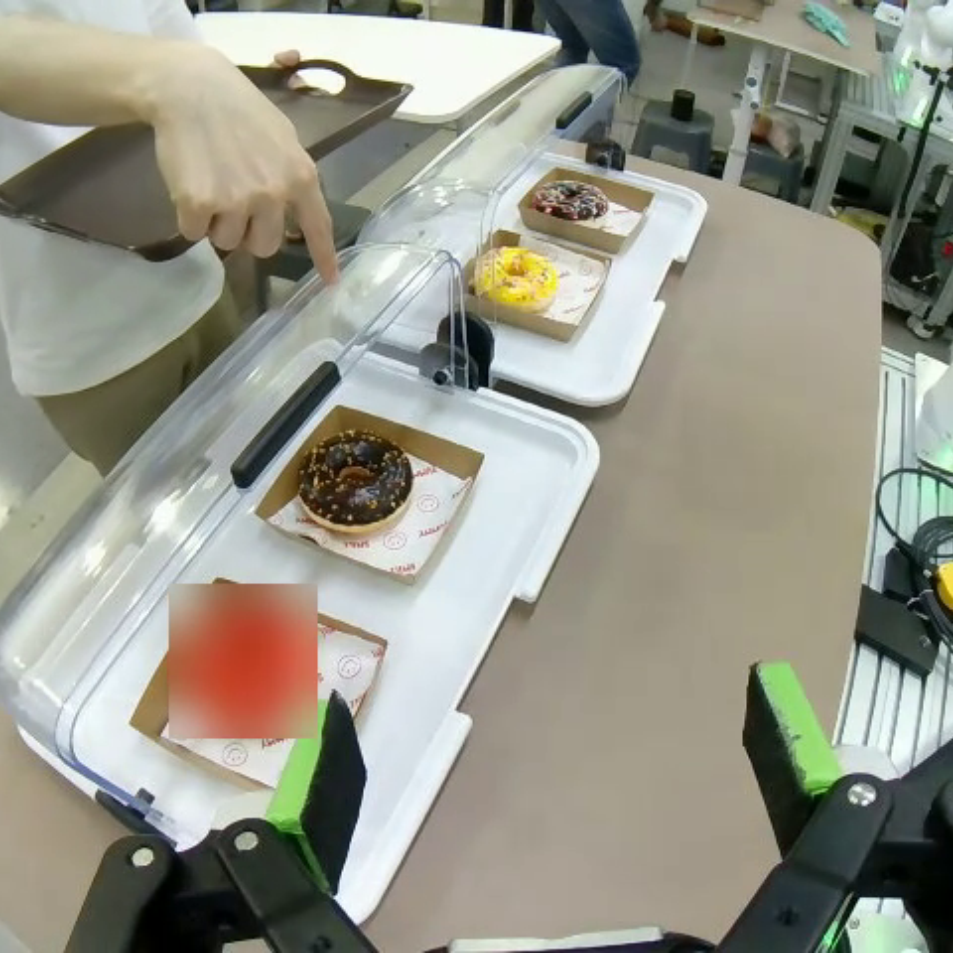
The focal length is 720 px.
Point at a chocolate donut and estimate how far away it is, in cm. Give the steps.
Position in the image: (354, 477)
Endpoints: (298, 479), (413, 479)
Span in pixels = 413 − 298 = 115 px
Physical span ≈ 9.3 cm
Depth = focal length × physical span ÷ span in pixels = 720 × 9.3 ÷ 115 = 58.2 cm
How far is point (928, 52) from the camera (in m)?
1.72
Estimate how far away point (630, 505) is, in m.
0.60
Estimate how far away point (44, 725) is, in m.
0.30
